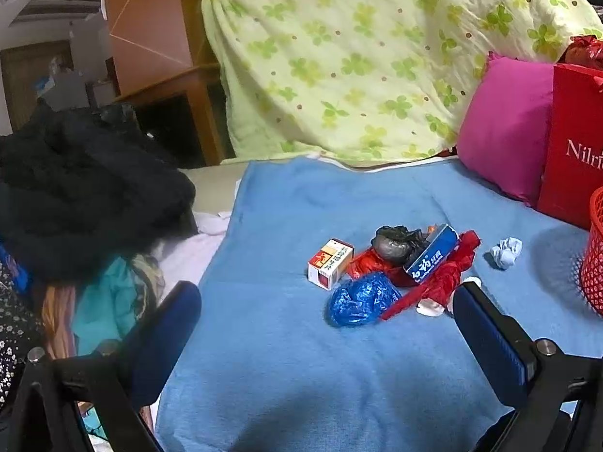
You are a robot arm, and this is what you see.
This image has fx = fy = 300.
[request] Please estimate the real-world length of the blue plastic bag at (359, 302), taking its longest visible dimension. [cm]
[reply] 10.1
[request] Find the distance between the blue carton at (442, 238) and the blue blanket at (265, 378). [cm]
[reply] 31.4
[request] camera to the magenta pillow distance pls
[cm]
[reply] 61.2
